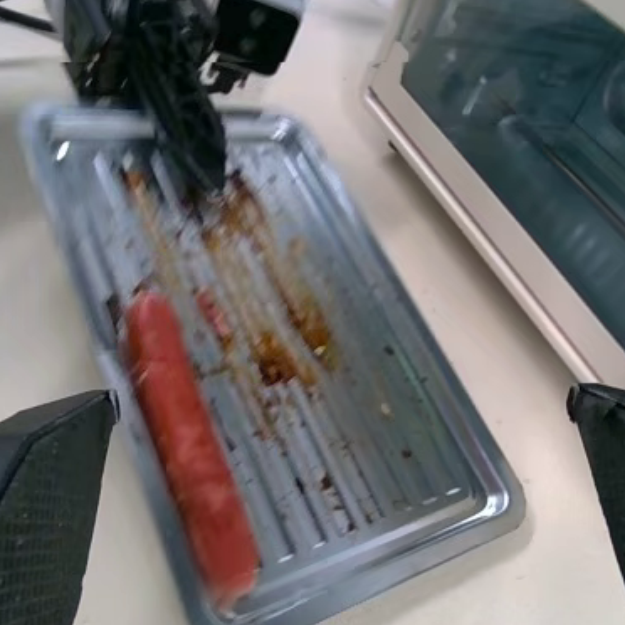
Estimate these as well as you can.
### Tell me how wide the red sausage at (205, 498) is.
1.9 centimetres.

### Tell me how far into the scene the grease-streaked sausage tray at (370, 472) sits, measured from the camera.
26.8 centimetres.

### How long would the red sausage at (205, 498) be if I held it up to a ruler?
11.4 centimetres.

